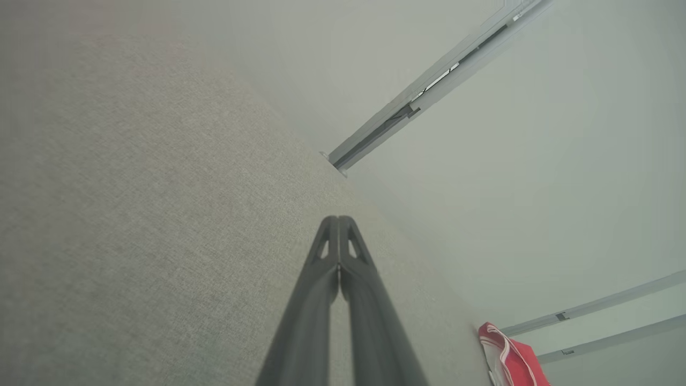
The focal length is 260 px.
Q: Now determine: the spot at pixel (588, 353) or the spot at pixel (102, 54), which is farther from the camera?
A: It's the spot at pixel (588, 353).
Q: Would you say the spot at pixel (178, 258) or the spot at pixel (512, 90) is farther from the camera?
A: Farther: the spot at pixel (512, 90)
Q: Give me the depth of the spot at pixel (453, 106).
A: Looks like 61.9 cm.
